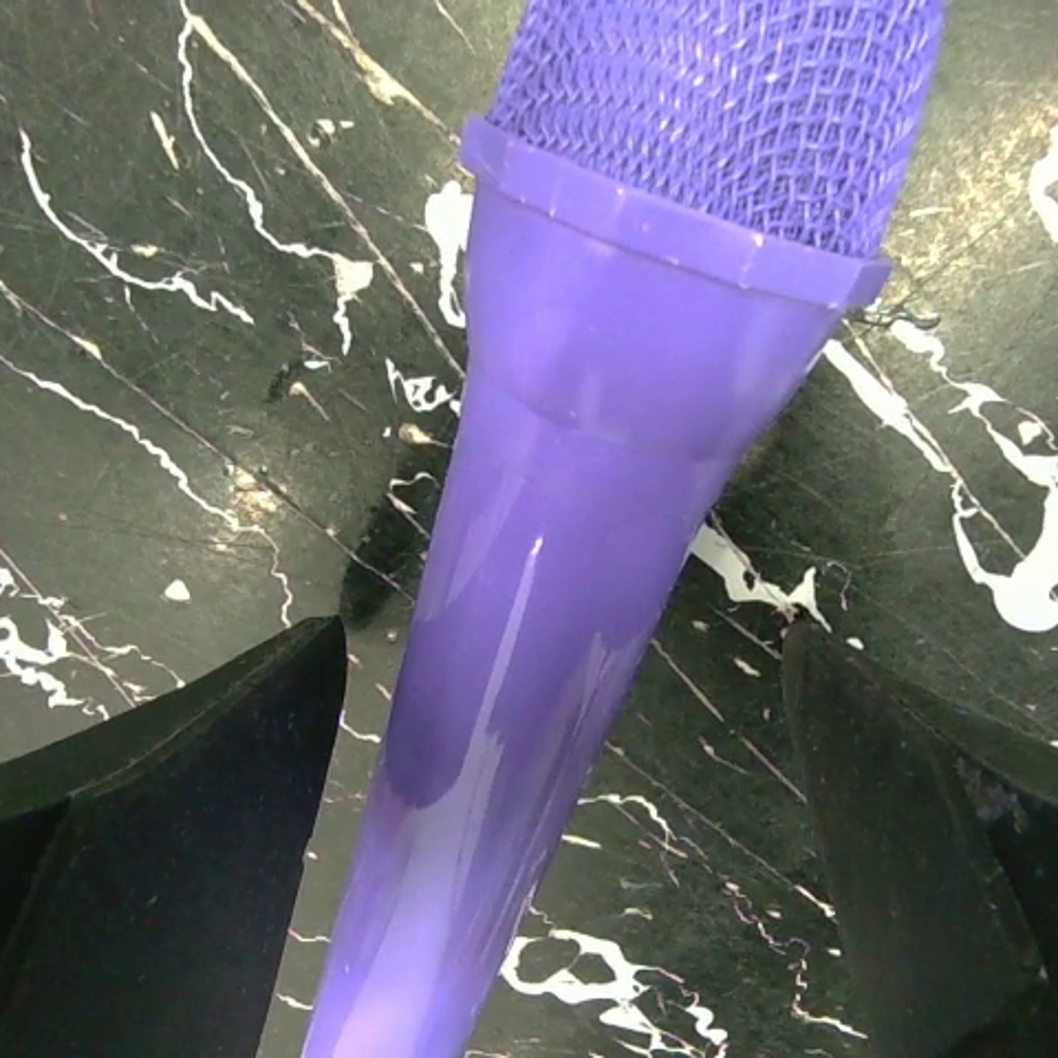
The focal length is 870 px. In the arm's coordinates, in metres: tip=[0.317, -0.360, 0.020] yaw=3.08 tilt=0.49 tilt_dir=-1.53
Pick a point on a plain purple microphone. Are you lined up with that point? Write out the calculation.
Plain purple microphone: at (688, 164)
Spot straight below the gripper: (561, 641)
Offset right in the picture ≈ 0.014 m
Offset up in the picture ≈ 0.075 m
Picture right, in the arm's axes = (cos(yaw), sin(yaw)) = (cos(3.08), sin(3.08)) = (-0.998, 0.062)
Picture up, in the arm's axes = (-sin(yaw), cos(yaw)) = (-0.062, -0.998)
Move = offset right * picture right + offset up * picture up = 0.014 * (-0.998, 0.062) + 0.075 * (-0.062, -0.998) = (-0.019, -0.074) m
Target = tip + move = (0.317, -0.360) + (-0.019, -0.074) = (0.298, -0.434) m
Distance to move = sqrt((-0.019)^2 + (-0.074)^2) = 0.076 m
Lined up (within 0.02 m)? 0.076 >= 0.02, so no
